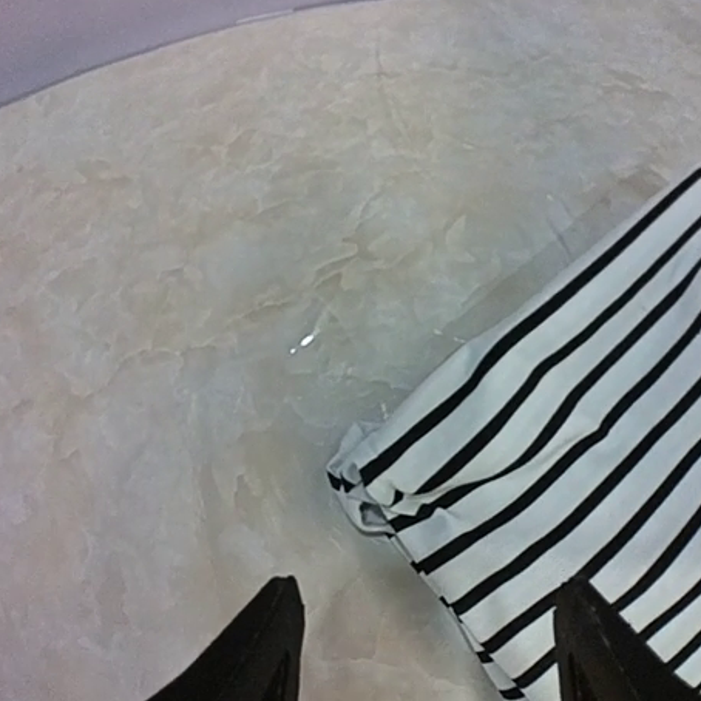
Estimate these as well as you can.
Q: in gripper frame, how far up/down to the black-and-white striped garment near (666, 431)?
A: Down 3.0 centimeters
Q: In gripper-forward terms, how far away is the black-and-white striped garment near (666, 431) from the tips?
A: 9.9 centimeters
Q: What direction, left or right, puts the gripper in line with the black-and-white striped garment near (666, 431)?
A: Right
